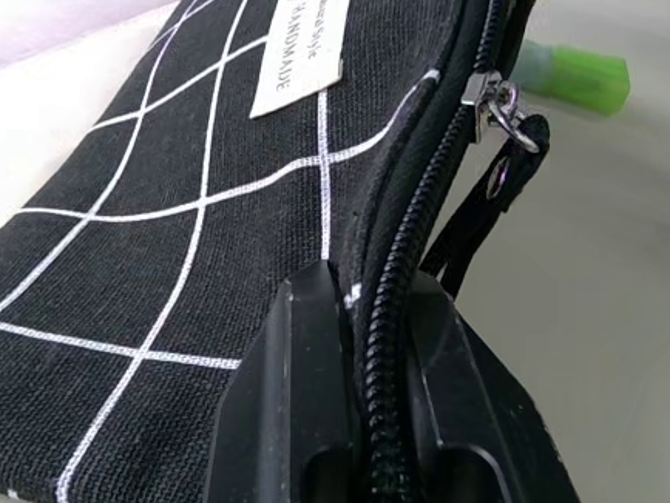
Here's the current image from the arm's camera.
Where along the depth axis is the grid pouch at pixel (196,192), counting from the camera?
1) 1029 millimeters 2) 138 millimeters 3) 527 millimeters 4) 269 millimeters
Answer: 2)
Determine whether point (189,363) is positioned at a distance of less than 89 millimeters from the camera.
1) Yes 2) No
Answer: 2)
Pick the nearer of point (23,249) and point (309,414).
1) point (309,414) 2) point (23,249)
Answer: 1)
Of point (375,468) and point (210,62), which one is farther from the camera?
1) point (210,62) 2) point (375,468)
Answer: 1)
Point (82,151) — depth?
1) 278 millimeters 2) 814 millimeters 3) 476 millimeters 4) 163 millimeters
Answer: 4)
